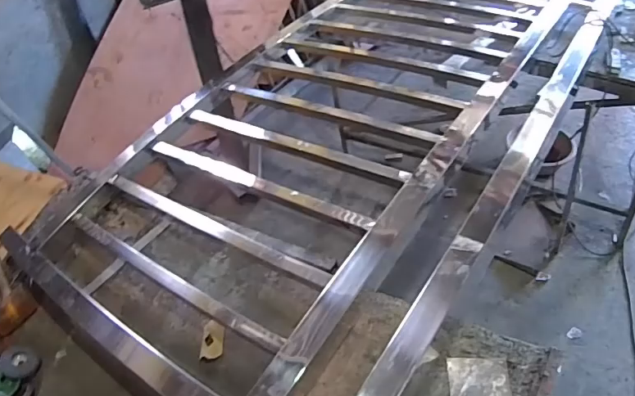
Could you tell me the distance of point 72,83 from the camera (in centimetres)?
181.5

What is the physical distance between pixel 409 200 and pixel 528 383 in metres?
0.360

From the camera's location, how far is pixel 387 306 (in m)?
0.793

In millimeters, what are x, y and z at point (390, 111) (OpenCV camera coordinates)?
(282, -343, 1968)

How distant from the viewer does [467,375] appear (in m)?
0.679

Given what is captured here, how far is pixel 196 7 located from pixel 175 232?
0.983 meters

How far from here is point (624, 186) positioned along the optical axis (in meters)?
1.749

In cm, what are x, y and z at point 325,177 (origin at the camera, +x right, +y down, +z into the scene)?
(3.0, -8.4, 205.7)

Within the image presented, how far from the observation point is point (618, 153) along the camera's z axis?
6.065 ft

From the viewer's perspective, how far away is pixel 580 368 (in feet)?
4.261

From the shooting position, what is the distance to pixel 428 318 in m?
0.671

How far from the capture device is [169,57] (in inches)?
80.81

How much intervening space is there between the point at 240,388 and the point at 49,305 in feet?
1.622

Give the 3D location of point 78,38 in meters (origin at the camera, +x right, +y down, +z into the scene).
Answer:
(-0.988, -0.637, 1.807)

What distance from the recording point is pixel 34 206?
5.563ft
